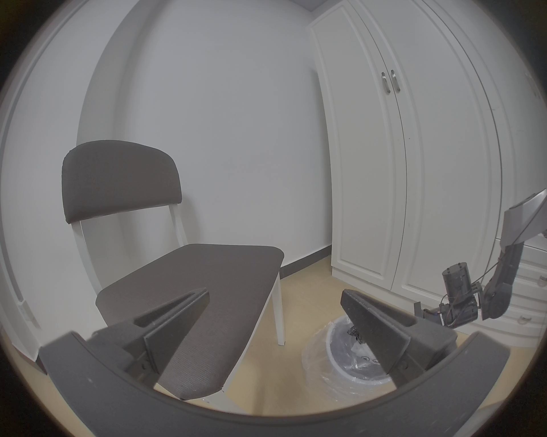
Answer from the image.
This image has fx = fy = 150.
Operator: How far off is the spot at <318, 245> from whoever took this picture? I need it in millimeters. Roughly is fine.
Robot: 1101 millimetres
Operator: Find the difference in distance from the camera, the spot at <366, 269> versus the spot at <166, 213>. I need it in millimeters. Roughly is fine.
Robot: 134 millimetres
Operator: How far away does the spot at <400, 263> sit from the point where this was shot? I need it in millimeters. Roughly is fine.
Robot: 517 millimetres
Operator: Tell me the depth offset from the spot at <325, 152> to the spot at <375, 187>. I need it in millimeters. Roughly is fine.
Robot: -418 millimetres
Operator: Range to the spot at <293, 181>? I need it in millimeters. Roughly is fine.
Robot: 886 millimetres
